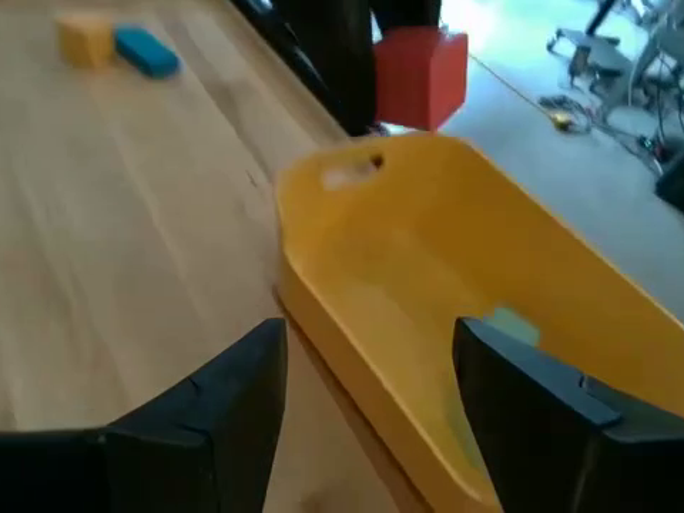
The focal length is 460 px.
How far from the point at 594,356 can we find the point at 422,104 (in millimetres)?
173

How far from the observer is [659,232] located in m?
2.038

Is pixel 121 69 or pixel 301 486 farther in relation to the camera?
pixel 121 69

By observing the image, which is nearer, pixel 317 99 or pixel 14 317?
pixel 14 317

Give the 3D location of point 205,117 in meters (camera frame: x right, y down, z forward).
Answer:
(-0.111, -0.113, 0.375)

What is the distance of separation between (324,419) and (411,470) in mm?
50

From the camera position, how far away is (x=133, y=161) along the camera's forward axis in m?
0.320

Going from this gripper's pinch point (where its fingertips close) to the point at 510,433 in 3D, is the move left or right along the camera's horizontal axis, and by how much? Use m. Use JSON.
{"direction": "right", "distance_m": 0.020}

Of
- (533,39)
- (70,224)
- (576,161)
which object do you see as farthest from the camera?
(533,39)

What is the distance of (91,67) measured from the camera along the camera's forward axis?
377 mm

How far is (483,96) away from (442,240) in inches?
96.04

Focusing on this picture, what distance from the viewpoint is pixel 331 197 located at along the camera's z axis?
0.276m

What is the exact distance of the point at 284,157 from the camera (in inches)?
14.48

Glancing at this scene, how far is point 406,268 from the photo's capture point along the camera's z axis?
12.40 inches

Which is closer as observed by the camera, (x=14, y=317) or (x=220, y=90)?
(x=14, y=317)

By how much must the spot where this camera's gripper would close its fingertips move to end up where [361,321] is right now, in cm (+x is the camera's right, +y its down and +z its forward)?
(0.3, 2.0, 17.0)

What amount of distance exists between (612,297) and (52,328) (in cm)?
28.7

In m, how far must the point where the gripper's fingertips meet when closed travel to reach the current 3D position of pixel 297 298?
0.134

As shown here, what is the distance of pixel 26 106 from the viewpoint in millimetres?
328

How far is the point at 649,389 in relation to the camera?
0.756ft

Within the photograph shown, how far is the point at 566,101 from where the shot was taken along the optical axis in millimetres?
2712

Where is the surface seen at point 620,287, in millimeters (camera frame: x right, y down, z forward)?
(142, 16, 238)

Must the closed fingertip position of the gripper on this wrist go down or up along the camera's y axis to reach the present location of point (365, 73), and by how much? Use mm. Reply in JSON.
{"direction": "up", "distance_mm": 87}

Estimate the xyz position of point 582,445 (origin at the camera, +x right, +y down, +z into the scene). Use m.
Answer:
(0.032, 0.025, 0.061)

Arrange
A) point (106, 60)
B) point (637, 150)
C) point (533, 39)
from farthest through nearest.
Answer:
point (533, 39), point (637, 150), point (106, 60)

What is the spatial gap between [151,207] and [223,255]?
59 mm

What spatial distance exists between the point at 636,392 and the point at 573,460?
0.697 ft
